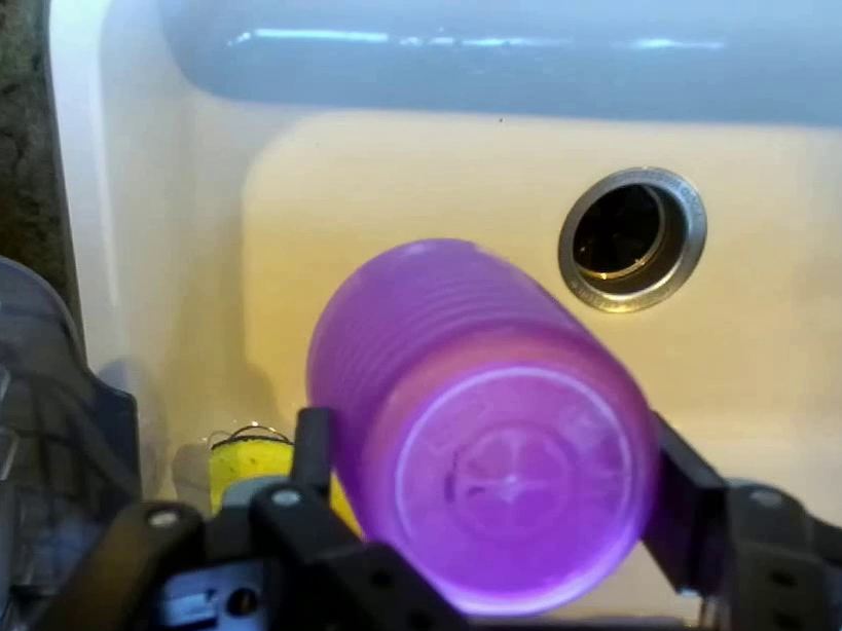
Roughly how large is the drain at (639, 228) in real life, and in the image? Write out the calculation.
Real size ≈ 11.4 cm
Edges: (589, 304), (675, 174)
Apparent size = sqrt((675 - 589)^2 + (304 - 174)^2) = 156 px
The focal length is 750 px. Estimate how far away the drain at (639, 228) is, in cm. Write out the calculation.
Depth = focal length * real size / apparent size = 750 * 11.4 / 156 = 54.8 cm
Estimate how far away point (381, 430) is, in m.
0.14
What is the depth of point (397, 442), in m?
0.14
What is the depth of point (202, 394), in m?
0.57
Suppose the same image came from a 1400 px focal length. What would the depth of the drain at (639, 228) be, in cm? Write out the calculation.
Depth = focal length * real size / apparent size = 1400 * 11.4 / 156 = 102.3 cm
